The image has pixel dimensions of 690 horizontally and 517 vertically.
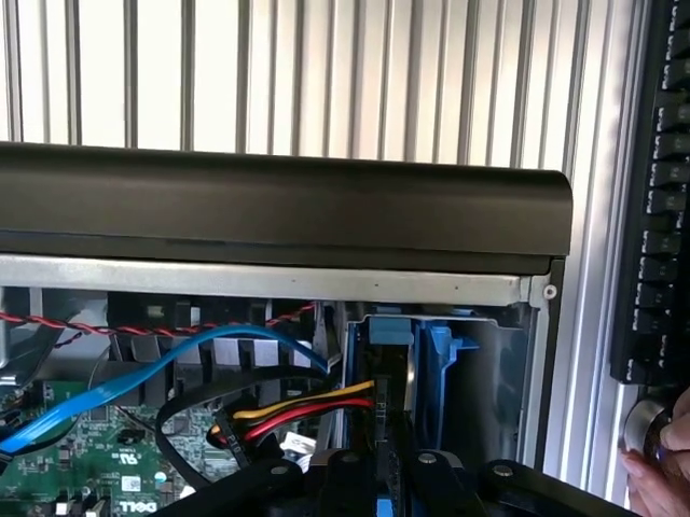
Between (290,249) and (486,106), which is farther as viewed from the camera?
(486,106)

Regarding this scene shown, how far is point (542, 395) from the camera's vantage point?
15.3 centimetres

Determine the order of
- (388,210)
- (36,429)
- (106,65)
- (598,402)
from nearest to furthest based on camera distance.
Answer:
(388,210) → (36,429) → (106,65) → (598,402)

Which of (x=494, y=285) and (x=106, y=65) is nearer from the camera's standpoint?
(x=494, y=285)

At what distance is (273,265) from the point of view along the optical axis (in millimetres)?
144

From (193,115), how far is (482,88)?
0.210 meters

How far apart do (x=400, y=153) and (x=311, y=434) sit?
0.201 m

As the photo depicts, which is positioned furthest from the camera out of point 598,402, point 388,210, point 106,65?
point 598,402

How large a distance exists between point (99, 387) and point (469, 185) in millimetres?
167

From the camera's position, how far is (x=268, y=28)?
0.979 ft

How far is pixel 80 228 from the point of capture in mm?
139

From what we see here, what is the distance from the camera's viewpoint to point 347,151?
1.013 ft

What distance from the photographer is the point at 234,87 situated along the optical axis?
0.302 meters

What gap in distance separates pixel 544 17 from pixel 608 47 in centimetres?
5.3

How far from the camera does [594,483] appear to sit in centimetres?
34.5

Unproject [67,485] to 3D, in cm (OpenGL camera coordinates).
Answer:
(-20.0, -16.1, -30.4)

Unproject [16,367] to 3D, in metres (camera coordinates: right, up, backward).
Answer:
(-0.123, -0.039, -0.157)

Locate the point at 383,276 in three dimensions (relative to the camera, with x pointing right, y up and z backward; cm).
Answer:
(1.3, -0.4, -14.5)

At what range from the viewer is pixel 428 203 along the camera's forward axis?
0.142 m

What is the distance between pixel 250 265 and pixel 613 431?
1.131 ft

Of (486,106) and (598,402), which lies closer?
(486,106)

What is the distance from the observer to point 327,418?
23.8 centimetres

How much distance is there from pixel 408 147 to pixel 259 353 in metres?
0.185
